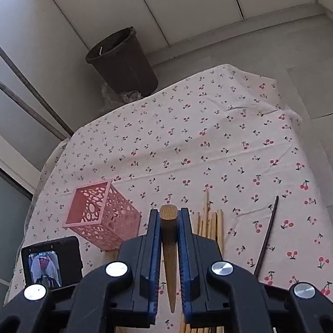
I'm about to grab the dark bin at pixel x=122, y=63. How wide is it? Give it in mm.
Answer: Around 215mm across.
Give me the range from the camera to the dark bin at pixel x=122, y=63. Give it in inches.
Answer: Around 41.5in.
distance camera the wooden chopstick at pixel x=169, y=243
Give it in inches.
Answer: Looks like 4.5in.
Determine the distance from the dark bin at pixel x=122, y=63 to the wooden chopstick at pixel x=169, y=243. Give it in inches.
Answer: Roughly 41.3in.
